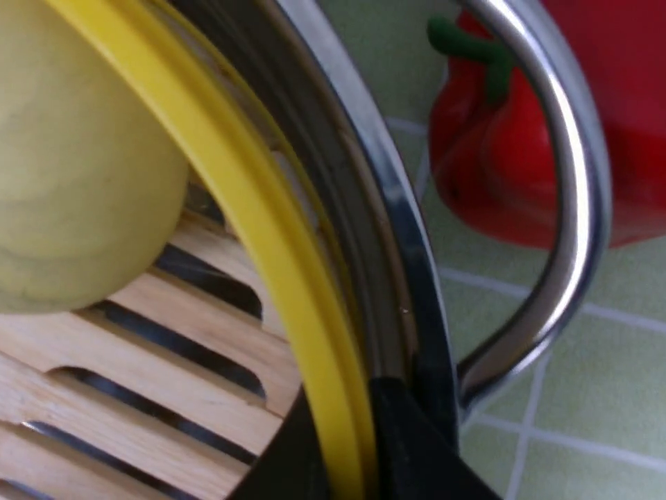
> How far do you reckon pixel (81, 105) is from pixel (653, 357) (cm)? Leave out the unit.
16.9
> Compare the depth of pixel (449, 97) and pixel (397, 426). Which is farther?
pixel (449, 97)
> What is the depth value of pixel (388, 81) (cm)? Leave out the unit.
18.8
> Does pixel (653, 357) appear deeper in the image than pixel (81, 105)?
Yes.
